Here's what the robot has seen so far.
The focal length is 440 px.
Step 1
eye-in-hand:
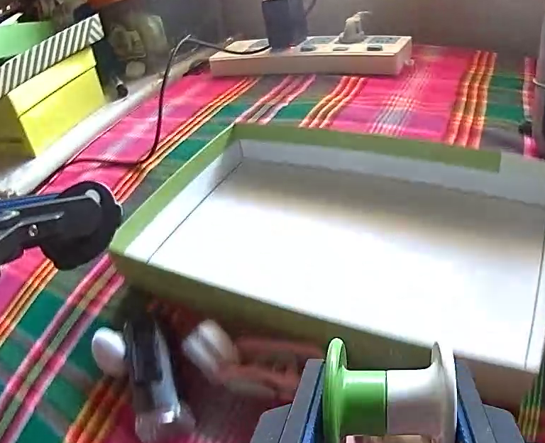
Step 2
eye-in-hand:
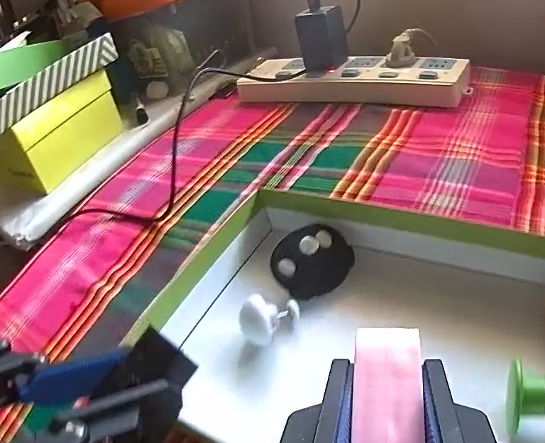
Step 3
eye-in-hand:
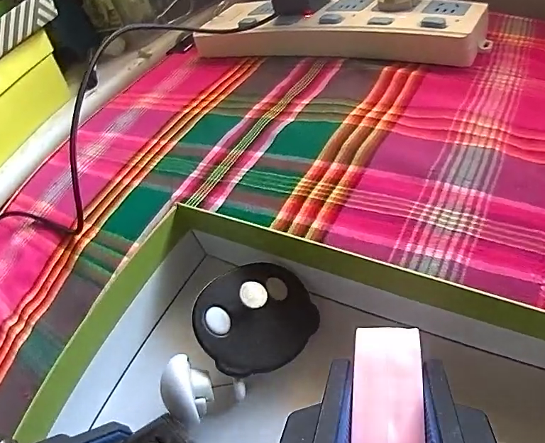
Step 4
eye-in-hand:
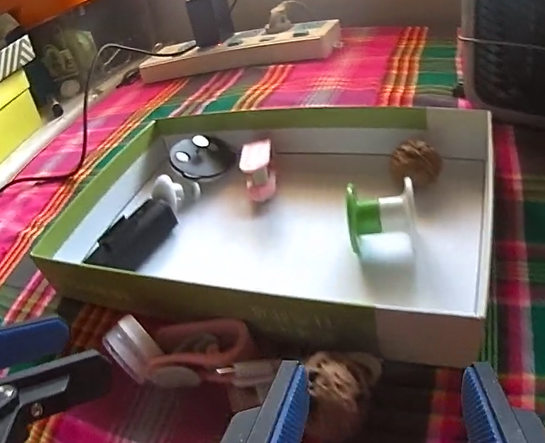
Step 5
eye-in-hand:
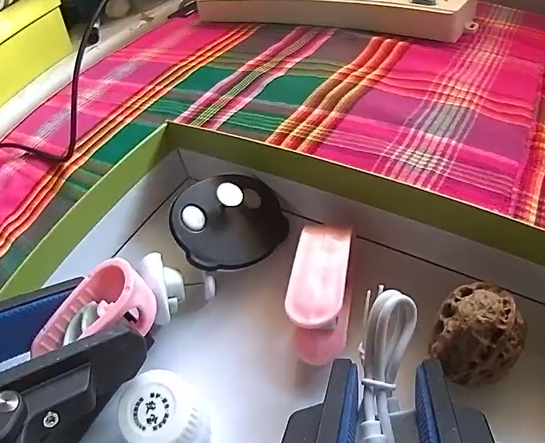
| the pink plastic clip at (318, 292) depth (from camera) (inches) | 5.0 |
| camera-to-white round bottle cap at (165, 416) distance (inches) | 4.5 |
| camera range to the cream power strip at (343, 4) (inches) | 12.1 |
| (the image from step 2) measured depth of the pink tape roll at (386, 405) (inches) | 3.7 |
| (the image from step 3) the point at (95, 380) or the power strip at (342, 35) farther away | power strip at (342, 35) |
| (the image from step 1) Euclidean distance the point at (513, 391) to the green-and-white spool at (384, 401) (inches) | 3.7 |
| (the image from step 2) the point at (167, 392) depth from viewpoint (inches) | 6.0 |
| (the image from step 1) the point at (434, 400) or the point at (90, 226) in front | point at (434, 400) |
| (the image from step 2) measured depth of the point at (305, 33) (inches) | 16.8 |
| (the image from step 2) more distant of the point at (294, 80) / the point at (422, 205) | point at (294, 80) |
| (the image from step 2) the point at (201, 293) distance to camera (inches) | 9.7 |
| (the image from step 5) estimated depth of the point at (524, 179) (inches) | 6.9 |
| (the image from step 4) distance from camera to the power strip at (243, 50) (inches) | 18.4 |
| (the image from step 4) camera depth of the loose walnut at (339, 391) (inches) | 5.1 |
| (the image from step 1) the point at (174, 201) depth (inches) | 11.6 |
